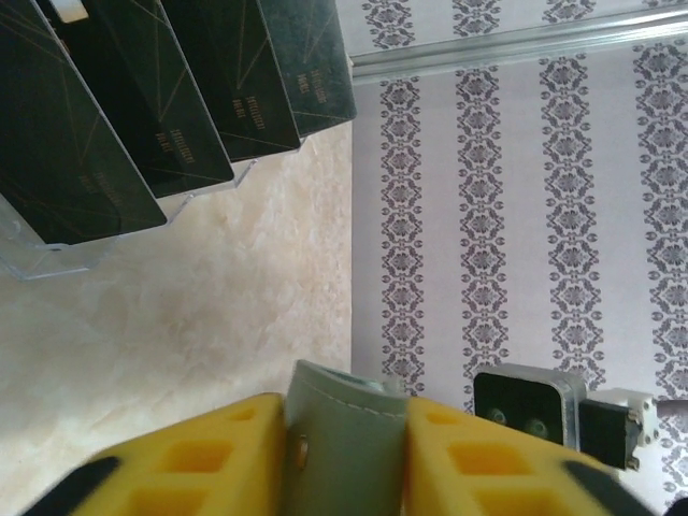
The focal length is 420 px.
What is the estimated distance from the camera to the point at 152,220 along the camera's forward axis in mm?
166

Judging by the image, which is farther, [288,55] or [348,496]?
[288,55]

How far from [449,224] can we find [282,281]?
396 mm

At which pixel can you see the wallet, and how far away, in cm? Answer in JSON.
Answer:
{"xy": [349, 452], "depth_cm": 7.5}

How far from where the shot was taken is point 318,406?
0.079m

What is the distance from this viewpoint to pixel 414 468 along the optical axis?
73 millimetres

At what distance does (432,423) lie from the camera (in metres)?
0.077

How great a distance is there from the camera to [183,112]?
0.157m

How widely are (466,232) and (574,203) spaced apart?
172 millimetres

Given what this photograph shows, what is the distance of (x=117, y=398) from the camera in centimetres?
21.1

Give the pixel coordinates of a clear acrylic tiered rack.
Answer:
(43, 253)

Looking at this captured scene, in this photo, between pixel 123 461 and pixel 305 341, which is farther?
pixel 305 341

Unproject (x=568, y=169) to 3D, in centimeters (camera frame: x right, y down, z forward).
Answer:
(37.1, -14.8, 67.4)

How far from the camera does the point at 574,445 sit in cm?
16.7

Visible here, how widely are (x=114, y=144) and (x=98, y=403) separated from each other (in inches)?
4.98

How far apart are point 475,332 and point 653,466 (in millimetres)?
286

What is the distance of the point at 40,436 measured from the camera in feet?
0.563

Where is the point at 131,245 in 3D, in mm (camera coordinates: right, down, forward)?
(-109, -9, 223)
